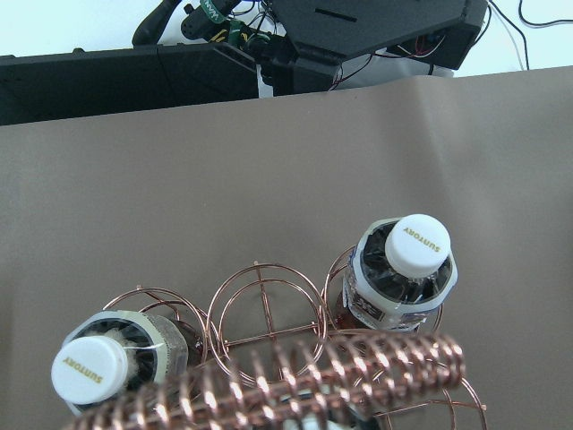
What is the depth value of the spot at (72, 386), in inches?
10.2 in

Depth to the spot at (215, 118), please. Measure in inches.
22.5 in

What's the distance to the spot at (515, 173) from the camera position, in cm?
53.9 cm

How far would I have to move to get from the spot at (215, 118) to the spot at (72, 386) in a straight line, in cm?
39.7 cm

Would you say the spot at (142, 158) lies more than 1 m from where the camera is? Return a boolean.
False

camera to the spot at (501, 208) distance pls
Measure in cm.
52.1 cm

